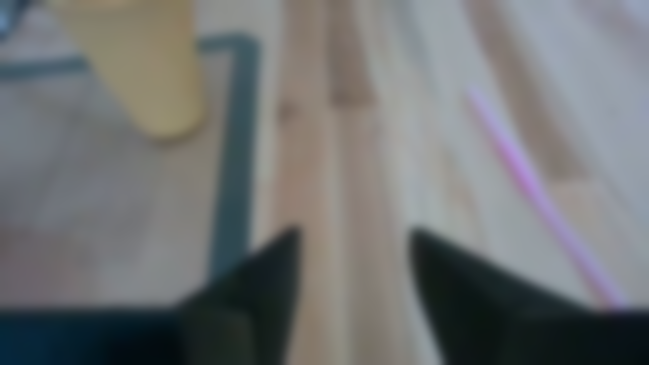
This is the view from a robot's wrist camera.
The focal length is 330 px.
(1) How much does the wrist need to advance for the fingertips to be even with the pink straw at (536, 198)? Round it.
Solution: 9 centimeters
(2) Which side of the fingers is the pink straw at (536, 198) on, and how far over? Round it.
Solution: Right 12 centimeters
